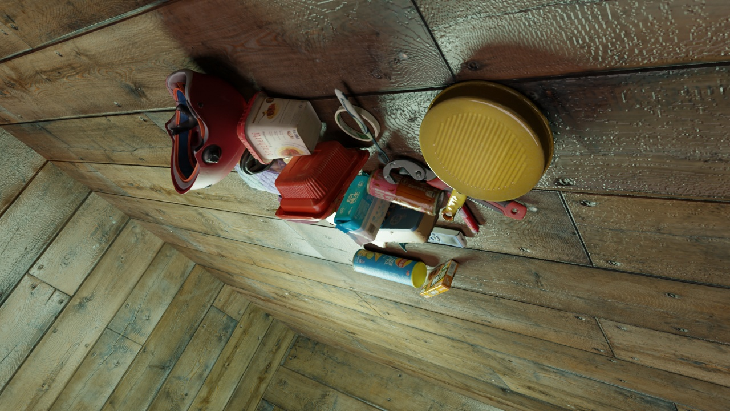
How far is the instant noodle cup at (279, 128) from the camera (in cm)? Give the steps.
Endpoints: (237, 128), (322, 128)
Physical span ≈ 16.2 cm
Apparent span = 322 - 237 = 85 px
Focal length ≈ 520 px
Depth = focal length · physical span / apparent span = 520 · 16.2 / 85 = 99.1 cm
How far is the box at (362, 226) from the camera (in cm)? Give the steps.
Endpoints: (387, 201), (355, 243)
Physical span ≈ 12.7 cm
Apparent span = √((387 - 355)² + (243 - 201)²) = 53 px
Depth = focal length · physical span / apparent span = 520 · 12.7 / 53 = 124.6 cm
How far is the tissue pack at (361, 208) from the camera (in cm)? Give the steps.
Endpoints: (369, 173), (339, 229)
Physical span ≈ 13.4 cm
Apparent span = √((369 - 339)² + (229 - 173)²) = 64 px
Depth = focal length · physical span / apparent span = 520 · 13.4 / 64 = 108.9 cm
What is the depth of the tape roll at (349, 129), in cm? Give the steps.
Endpoints: (336, 111), (379, 134)
Physical span ≈ 8.9 cm
Apparent span = √((379 - 336)² + (134 - 111)²) = 49 px
Depth = focal length · physical span / apparent span = 520 · 8.9 / 49 = 94.4 cm
